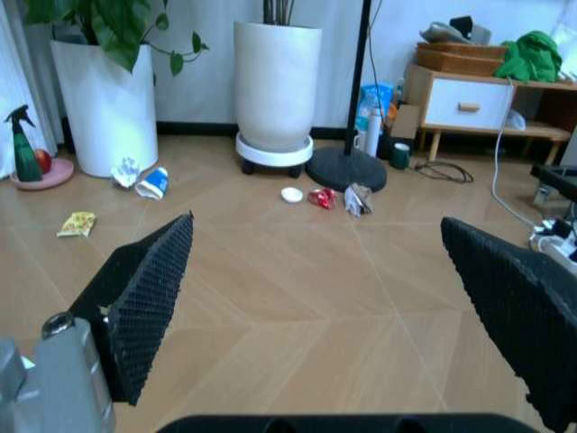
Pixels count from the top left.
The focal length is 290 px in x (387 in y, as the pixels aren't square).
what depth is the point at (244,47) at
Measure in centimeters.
I'd say 122.2 centimeters.

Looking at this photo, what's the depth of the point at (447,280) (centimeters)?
I'd say 95.5 centimeters.

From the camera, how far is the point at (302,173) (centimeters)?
Maybe 147.5 centimeters.

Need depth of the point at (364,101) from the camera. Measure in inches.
Looks like 69.7 inches.

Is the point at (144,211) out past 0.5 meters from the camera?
yes

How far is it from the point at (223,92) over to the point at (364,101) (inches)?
The distance is about 33.8 inches.

